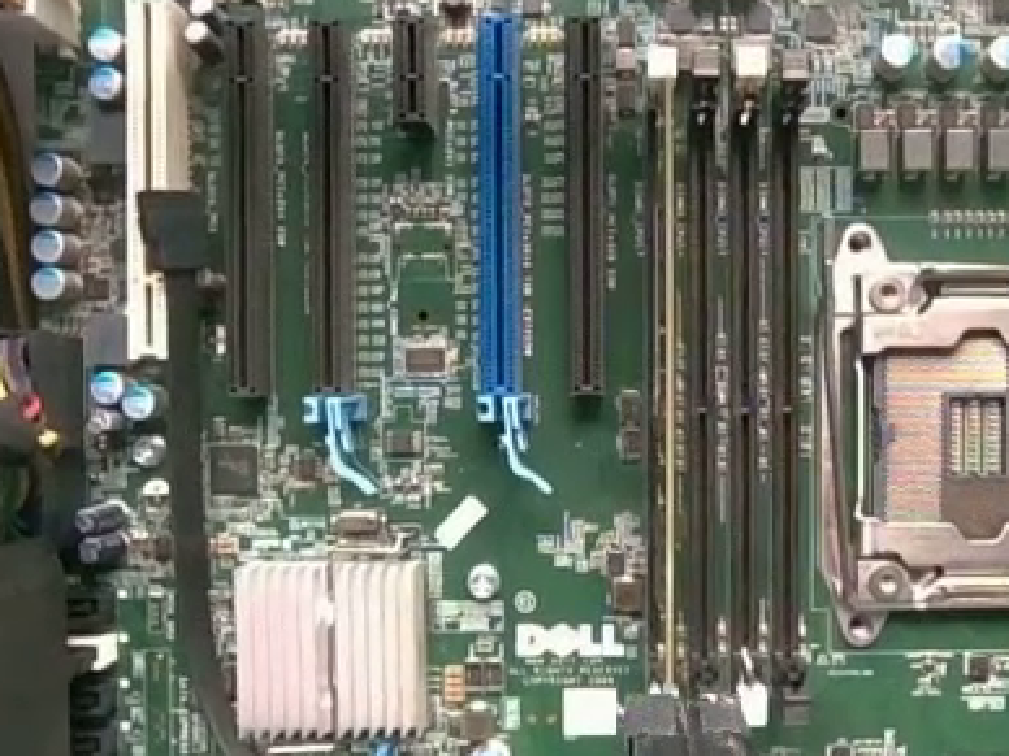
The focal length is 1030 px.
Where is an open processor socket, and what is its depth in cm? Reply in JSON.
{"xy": [976, 432], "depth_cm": 25.0}
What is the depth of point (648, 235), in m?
0.251
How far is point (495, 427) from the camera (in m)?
0.252
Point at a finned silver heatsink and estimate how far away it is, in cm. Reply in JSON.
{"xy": [331, 650], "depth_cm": 24.4}
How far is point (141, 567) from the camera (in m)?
0.253
